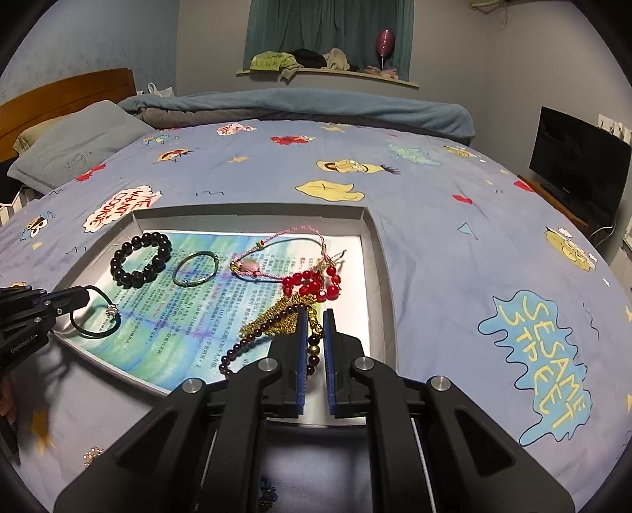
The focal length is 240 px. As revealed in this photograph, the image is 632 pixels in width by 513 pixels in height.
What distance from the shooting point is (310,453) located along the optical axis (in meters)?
0.095

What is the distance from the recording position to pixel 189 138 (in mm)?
702

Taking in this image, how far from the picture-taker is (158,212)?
250 mm

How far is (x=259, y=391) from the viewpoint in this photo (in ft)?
0.212

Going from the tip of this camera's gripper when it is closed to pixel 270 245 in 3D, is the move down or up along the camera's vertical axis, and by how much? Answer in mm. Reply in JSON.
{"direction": "up", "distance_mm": 49}

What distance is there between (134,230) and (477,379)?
0.390m

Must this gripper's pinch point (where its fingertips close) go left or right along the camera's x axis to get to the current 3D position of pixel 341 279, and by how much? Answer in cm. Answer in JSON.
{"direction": "right", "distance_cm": 2.3}

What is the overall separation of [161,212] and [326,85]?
211.7 cm

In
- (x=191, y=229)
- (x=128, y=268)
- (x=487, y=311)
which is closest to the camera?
(x=487, y=311)

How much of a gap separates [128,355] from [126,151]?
2.787ft

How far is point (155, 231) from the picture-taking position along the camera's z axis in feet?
0.850

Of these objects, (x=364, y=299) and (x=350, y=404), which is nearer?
(x=350, y=404)

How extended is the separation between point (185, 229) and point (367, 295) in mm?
216

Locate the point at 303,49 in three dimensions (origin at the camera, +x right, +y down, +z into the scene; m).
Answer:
(-0.096, -2.032, 1.710)

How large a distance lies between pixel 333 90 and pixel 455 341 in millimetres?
1151

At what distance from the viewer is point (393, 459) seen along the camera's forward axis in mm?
38

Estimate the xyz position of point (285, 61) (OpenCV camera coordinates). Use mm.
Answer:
(-236, -1681, 1554)

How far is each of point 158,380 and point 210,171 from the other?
41.3 cm

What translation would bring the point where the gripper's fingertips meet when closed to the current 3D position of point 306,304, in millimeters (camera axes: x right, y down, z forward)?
(-6, -3, 43)

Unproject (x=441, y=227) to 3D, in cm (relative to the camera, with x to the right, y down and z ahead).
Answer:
(16.1, -3.9, 27.5)

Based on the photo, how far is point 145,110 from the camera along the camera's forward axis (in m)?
0.869

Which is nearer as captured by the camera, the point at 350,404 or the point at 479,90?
the point at 350,404

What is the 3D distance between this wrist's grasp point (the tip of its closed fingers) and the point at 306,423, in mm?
53

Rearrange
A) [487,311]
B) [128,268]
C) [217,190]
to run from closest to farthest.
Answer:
[487,311] < [128,268] < [217,190]

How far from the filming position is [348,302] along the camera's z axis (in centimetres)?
18.1

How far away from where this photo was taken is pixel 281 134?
0.692m

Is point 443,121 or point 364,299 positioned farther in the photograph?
point 443,121
